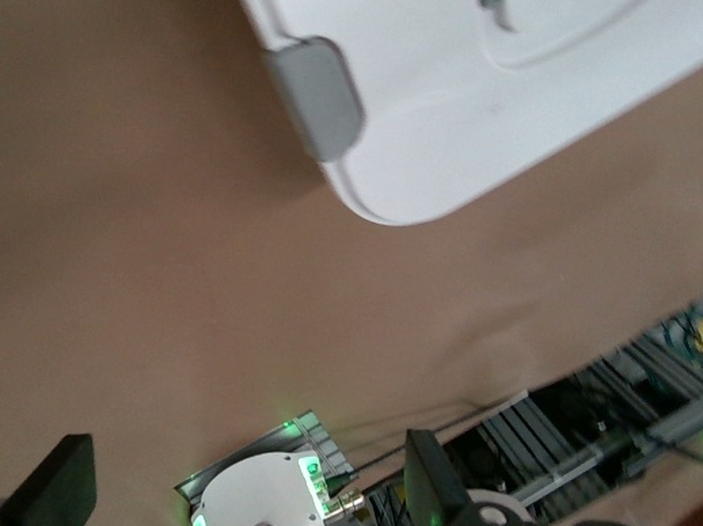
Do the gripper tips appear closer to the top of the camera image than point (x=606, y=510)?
Yes.
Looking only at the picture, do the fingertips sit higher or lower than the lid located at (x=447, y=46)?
In the picture, the fingertips appear lower than the lid located at (x=447, y=46).
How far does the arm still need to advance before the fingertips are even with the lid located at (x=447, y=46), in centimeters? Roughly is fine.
The lid located at (x=447, y=46) is 12 cm ahead.
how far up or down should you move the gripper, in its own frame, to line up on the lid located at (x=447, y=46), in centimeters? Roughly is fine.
The gripper should go 15 cm up.
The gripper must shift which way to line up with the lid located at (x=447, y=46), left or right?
Confirmed: right.
